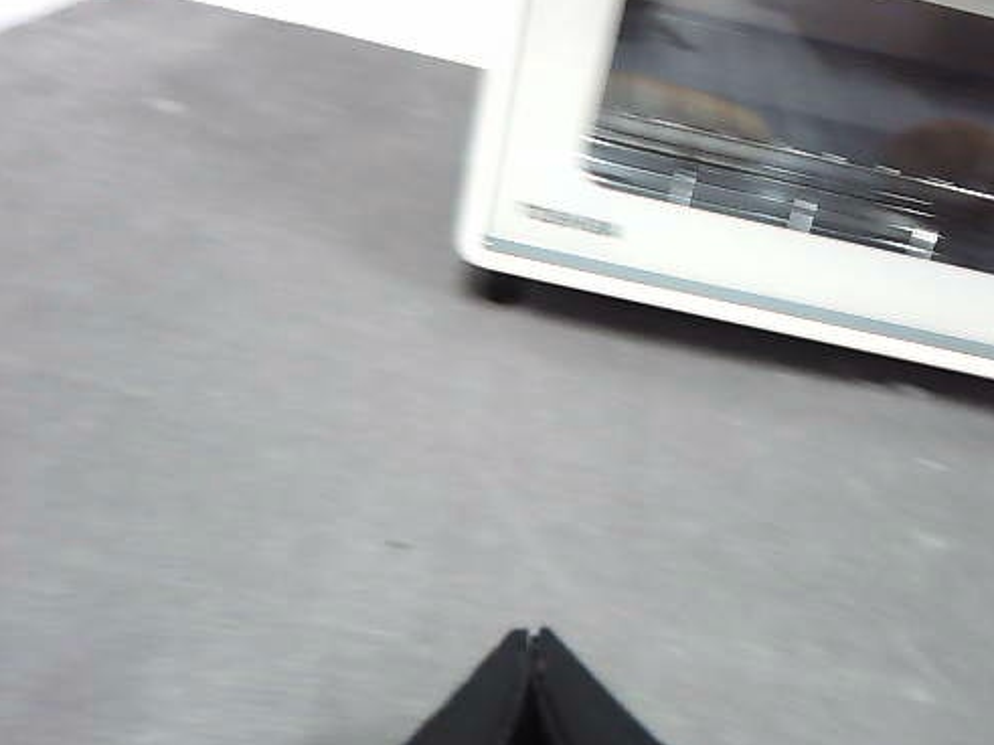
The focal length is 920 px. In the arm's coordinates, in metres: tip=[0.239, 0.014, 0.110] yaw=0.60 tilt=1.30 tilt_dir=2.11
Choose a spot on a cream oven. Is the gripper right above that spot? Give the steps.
Cream oven: pixel (907, 171)
Going straight down, the gripper lands: below the picture
Offset right in the picture ≈ 0.146 m
Offset up in the picture ≈ 0.277 m
Picture right, in the arm's axes = (cos(yaw), sin(yaw)) = (cos(0.60), sin(0.60)) = (0.825, 0.565)
Picture up, in the arm's axes = (-sin(yaw), cos(yaw)) = (-0.565, 0.825)
Move = offset right · picture right + offset up · picture up = 0.146 · (0.825, 0.565) + 0.277 · (-0.565, 0.825) = (-0.036, 0.311) m
New position = tip + move = (0.239, 0.014) + (-0.036, 0.311) = (0.203, 0.325) m
Distance to move = √((-0.036)² + 0.311²) = 0.313 m
Lined up (within 0.02 m)? 0.313 ≥ 0.02, so no
